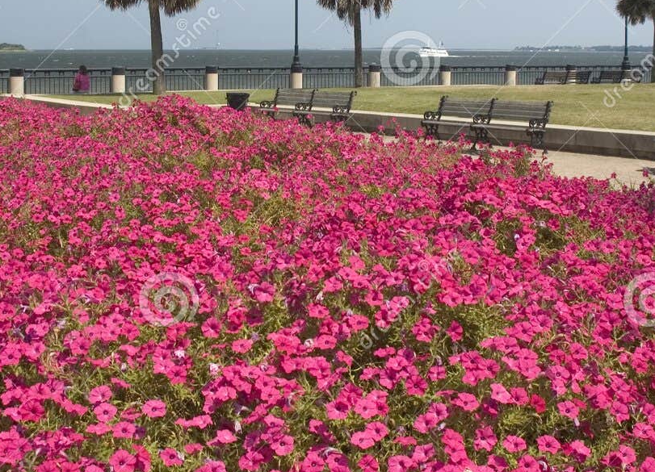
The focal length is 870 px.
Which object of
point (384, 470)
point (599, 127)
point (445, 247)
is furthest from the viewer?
point (599, 127)

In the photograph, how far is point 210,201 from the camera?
628 centimetres

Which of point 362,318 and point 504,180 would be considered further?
point 504,180

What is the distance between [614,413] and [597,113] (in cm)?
1776

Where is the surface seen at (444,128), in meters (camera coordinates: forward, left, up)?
(16.65, -2.22, 2.05)

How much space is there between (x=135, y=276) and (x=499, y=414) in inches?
77.3

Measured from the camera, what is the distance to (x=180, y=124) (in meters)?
11.1

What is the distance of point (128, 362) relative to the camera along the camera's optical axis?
3.27 m

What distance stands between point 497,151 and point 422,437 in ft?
17.7

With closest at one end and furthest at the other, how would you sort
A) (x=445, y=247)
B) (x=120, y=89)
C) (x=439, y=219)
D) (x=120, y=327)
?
(x=120, y=327) < (x=445, y=247) < (x=439, y=219) < (x=120, y=89)

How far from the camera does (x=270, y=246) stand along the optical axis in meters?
4.85

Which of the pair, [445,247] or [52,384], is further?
[445,247]

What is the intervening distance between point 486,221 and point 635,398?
8.15 ft

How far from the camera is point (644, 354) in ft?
11.8

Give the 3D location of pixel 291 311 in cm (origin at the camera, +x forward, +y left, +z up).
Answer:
(386, 16, -33)

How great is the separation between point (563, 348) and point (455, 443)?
110 centimetres

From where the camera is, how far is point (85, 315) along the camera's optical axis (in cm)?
362

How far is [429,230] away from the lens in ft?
18.0

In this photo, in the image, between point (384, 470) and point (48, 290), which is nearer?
point (384, 470)

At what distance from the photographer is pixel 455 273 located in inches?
165

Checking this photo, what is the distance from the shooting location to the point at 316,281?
391 centimetres

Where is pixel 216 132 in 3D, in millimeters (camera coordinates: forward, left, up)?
(10090, 1293, 1206)

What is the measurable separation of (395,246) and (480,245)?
504 mm
